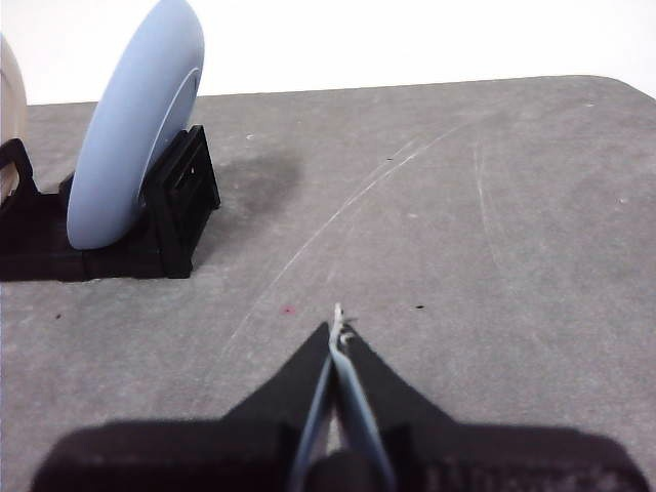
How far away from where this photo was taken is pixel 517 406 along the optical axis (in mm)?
244

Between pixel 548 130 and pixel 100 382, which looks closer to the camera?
pixel 100 382

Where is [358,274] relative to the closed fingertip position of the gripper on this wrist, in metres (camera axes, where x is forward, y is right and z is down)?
(0.210, 0.017, -0.004)

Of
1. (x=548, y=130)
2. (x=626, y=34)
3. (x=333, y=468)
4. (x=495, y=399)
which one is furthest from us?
(x=626, y=34)

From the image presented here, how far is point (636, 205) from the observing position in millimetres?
402

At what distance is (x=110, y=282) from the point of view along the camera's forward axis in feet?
1.149

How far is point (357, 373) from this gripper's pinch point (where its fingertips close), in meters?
0.038

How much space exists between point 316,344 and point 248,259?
0.264 meters

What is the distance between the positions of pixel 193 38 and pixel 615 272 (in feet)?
1.094

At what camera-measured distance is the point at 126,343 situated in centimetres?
29.5

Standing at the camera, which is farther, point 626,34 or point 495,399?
point 626,34

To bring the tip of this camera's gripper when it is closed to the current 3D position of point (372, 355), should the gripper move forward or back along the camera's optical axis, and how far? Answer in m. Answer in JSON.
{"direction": "back", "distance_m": 0.026}

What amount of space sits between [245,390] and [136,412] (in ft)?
0.191

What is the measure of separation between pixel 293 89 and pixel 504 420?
632 mm

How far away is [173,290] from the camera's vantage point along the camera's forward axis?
338mm

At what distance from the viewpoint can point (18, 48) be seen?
0.707 meters

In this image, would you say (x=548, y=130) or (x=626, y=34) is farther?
(x=626, y=34)

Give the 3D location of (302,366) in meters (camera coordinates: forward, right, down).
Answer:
(0.099, -0.007, 0.026)

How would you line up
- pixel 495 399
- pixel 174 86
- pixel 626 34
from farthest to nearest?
pixel 626 34, pixel 174 86, pixel 495 399

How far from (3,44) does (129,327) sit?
264 mm

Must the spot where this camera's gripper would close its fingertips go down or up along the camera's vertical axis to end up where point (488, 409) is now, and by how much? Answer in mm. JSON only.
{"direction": "down", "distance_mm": 61}

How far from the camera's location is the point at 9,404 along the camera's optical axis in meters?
0.259

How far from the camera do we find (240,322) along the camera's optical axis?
306 millimetres

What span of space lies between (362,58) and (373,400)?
2.341 feet

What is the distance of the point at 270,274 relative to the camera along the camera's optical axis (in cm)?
34.9

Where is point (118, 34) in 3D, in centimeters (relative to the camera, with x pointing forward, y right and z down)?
(69.9, -32.8, -31.7)

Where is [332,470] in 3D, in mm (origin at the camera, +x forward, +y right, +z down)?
(83, -1, 41)
